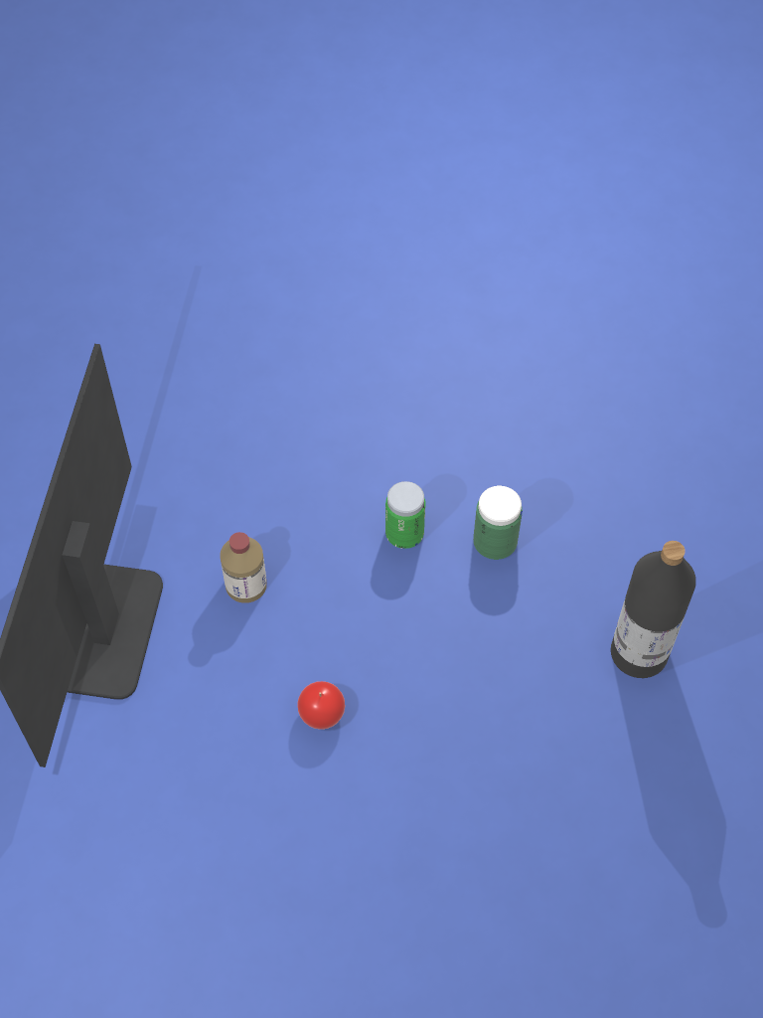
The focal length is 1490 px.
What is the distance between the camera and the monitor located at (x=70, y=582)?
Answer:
2.09 m.
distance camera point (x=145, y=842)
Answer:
2.11 m.
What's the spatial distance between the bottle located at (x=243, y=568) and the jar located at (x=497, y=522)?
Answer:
0.39 m.
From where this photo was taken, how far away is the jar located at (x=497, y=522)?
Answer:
2.25 m.
